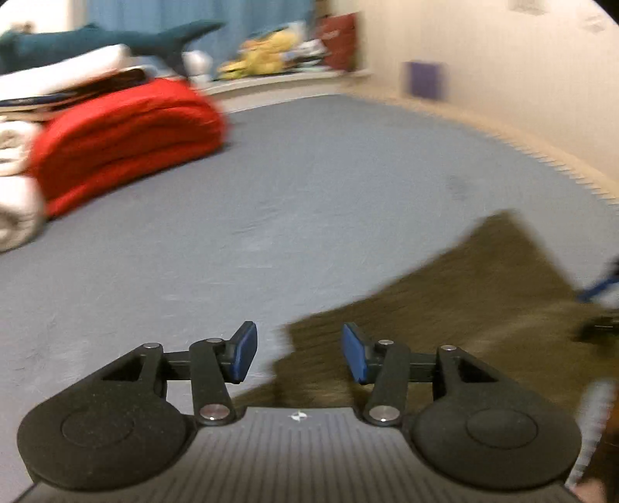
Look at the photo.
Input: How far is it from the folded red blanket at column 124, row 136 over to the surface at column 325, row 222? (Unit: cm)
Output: about 54.1 cm
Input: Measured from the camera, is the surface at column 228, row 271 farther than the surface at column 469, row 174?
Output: no
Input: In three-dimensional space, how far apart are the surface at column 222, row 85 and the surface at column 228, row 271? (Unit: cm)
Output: about 110.2 cm
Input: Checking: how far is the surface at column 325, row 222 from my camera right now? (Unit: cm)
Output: about 45.2 cm
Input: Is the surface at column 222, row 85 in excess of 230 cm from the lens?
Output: no
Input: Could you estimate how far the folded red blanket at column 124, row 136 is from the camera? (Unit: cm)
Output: about 56.3 cm
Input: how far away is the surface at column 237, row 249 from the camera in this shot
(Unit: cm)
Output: about 41.2 cm
